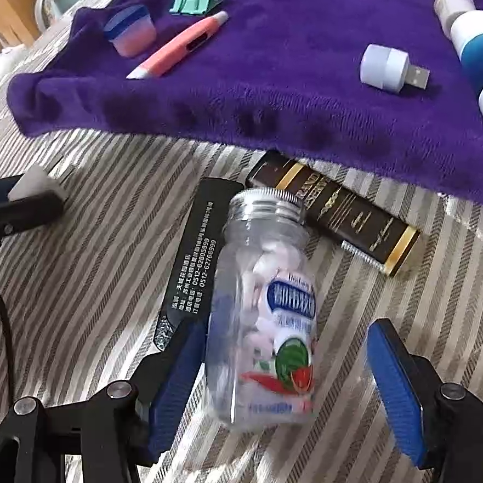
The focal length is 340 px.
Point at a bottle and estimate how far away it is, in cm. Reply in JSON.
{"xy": [263, 325], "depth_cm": 9.6}
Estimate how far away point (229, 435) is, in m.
0.113
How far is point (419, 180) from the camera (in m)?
0.138
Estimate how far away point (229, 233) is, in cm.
11.9
